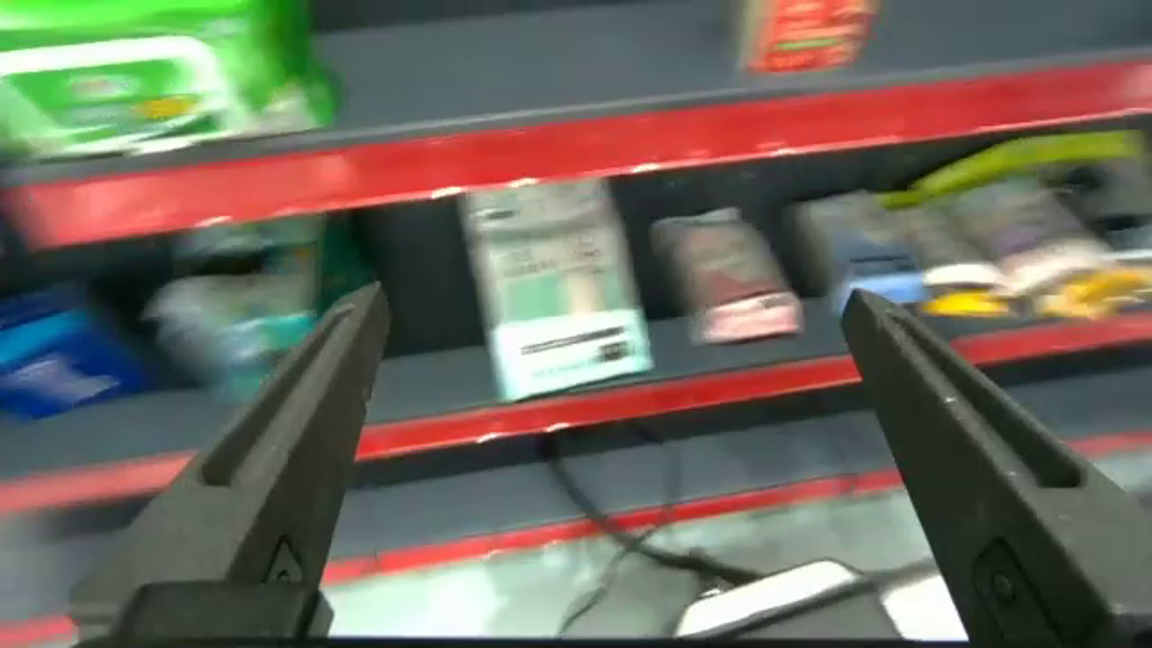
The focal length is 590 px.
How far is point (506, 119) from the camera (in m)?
0.39
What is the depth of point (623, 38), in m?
0.45
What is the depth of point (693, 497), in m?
1.06
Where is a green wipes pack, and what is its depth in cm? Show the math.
Position in the image: (546, 240)
Edges: (483, 299), (629, 266)
Apparent size = √((629 − 483)² + (299 − 266)²) = 150 px
Physical size ≈ 18.3 cm
Distance from the camera = focal length × physical size ÷ apparent size = 590 × 18.3 ÷ 150 = 72.0 cm
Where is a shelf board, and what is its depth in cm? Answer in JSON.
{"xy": [594, 90], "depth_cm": 40.1}
